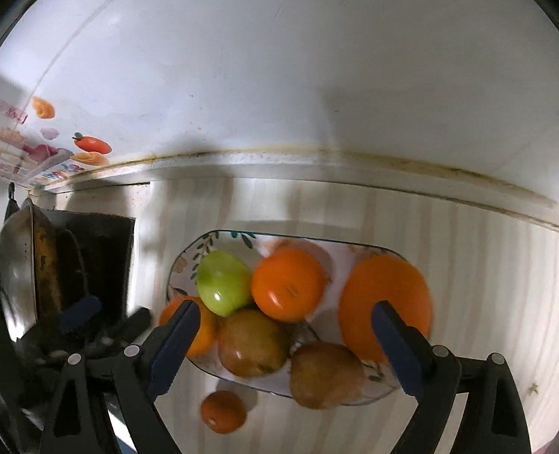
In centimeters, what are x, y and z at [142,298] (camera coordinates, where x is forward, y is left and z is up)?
(27.7, 19.8, -10.0)

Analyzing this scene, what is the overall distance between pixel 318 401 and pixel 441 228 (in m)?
0.207

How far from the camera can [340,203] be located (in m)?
0.234

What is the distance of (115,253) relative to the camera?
0.301 m

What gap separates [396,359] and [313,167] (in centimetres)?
18.0

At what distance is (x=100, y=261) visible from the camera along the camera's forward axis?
0.309m

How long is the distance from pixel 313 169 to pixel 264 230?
83 mm

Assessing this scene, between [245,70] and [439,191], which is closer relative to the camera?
[245,70]

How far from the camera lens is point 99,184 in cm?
33.9

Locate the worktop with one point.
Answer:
(492, 284)

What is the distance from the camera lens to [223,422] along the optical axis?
0.168 metres

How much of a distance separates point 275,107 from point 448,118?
123 millimetres

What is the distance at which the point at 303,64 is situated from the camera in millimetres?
104

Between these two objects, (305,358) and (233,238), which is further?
(233,238)

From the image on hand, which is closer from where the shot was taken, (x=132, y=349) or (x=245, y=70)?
(x=132, y=349)

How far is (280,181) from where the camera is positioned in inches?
10.00

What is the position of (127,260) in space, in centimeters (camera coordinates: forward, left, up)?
(29.2, 23.1, -4.8)

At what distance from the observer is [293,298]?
17.8cm

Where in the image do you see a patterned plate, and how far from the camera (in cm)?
[182,264], 23.9 cm
